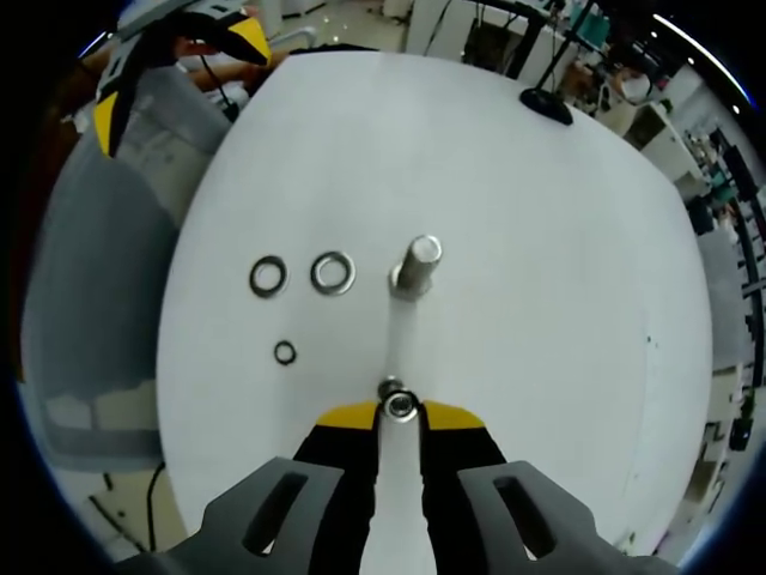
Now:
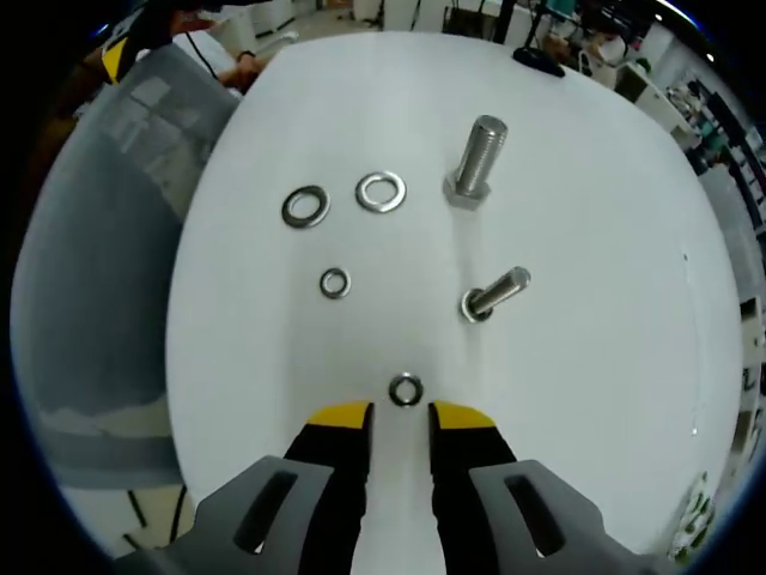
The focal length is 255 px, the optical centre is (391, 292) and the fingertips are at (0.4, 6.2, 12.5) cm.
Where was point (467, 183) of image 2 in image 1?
[406, 285]
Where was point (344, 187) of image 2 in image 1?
[302, 263]
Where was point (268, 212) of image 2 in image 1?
[240, 273]
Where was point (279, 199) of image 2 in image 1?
[249, 264]
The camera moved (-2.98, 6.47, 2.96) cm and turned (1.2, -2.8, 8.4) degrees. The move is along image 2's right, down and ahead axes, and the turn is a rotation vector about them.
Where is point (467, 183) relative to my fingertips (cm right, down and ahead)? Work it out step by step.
In image 1: (406, 285)
Lens distortion: too large to triangulate
Depth by eye: about 14.6 cm
Right of the camera: about 4.8 cm
Down from the camera: about -6.9 cm
From the fingertips = (right, down, depth) - fingertips = (4.8, -6.9, 14.6) - (0.4, 6.2, 12.5) = (4.4, -13.1, 2.1) cm
Between the fingers? no
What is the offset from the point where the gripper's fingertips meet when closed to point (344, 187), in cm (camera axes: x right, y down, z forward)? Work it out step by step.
In image 1: (302, 263)
Lens distortion: too large to triangulate
Depth by eye: about 16.8 cm
Right of the camera: about -3.3 cm
Down from the camera: about -7.5 cm
From the fingertips = (right, down, depth) - fingertips = (-3.3, -7.5, 16.8) - (0.4, 6.2, 12.5) = (-3.7, -13.7, 4.3) cm
Between the fingers? no
